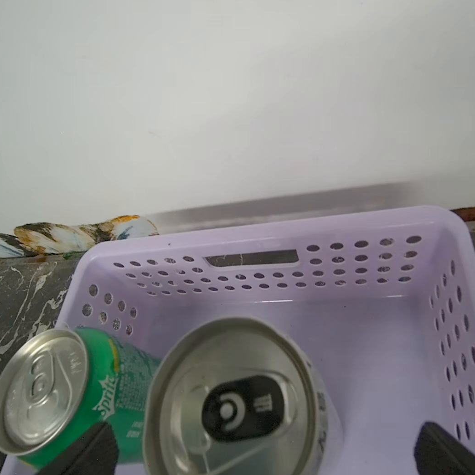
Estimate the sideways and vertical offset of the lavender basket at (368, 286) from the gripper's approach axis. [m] To center the lavender basket at (368, 286) on the tool axis, the gripper moves 0.076 metres right and 0.030 metres down.
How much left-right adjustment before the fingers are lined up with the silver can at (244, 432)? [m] To be in line with the silver can at (244, 432), the fingertips should slide 0.007 metres left.
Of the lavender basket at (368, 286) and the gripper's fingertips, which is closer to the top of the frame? The lavender basket at (368, 286) is closer to the top edge than the gripper's fingertips.
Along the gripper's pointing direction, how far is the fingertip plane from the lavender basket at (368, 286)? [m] Only counting the approach direction, the lavender basket at (368, 286) is forward of the fingertip plane by 0.136 metres.
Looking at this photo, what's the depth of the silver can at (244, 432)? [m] The camera depth at the silver can at (244, 432) is 0.088 metres.
